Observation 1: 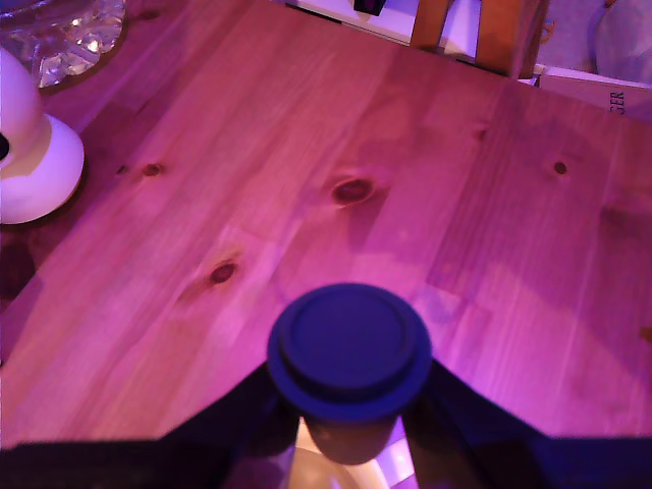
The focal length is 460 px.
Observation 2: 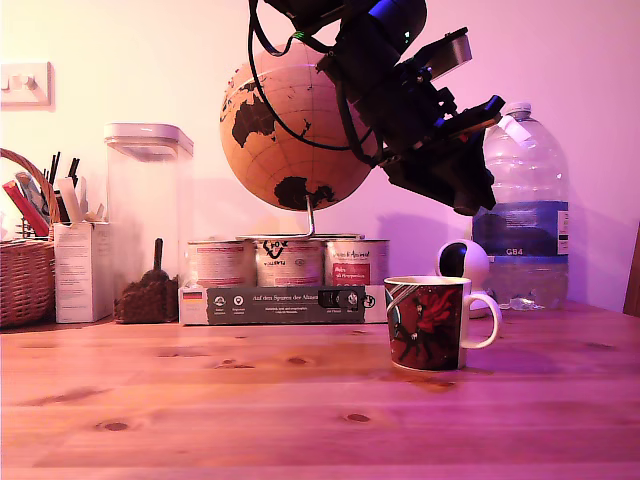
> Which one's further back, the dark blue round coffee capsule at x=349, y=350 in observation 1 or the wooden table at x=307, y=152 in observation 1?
The wooden table
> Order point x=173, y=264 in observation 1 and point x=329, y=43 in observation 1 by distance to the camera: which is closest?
Point x=173, y=264 in observation 1
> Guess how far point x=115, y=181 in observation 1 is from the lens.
324 millimeters
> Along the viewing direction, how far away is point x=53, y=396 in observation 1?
262 millimeters
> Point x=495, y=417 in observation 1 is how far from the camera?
85 millimeters
